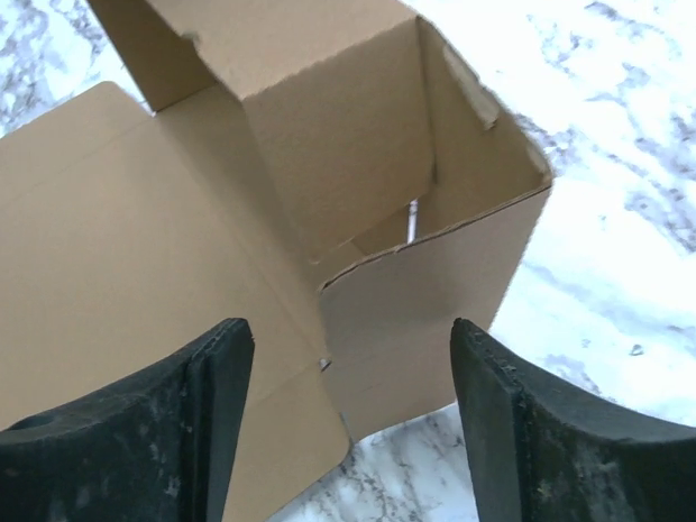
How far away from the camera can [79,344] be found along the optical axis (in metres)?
0.32

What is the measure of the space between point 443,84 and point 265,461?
218 mm

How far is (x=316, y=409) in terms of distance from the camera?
273 millimetres

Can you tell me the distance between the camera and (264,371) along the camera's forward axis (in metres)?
0.29

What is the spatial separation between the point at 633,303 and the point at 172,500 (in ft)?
0.84

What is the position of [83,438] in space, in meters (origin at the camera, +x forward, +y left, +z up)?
(0.065, 0.035, -0.023)

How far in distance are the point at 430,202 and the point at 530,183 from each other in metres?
0.07

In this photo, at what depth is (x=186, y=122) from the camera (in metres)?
0.40

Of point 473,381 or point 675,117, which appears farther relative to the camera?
point 675,117

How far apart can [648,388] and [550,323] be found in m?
0.06

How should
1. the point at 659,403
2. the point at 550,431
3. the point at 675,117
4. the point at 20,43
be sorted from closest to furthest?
the point at 550,431, the point at 659,403, the point at 675,117, the point at 20,43

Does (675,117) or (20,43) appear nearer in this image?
(675,117)

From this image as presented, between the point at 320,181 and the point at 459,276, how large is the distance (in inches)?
1.98

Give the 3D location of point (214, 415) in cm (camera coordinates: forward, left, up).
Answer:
(11.6, 3.1, -3.7)

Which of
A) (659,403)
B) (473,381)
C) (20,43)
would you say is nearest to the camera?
(473,381)

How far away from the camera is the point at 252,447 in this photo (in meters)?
0.27

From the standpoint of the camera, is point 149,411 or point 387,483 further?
point 387,483

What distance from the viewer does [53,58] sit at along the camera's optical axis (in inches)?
18.51

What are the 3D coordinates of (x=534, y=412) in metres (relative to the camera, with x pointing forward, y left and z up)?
(0.076, -0.030, -0.024)

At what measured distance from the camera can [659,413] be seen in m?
0.24

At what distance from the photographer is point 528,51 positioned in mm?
358

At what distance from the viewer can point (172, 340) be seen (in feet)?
1.02

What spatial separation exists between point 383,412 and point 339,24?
157 millimetres
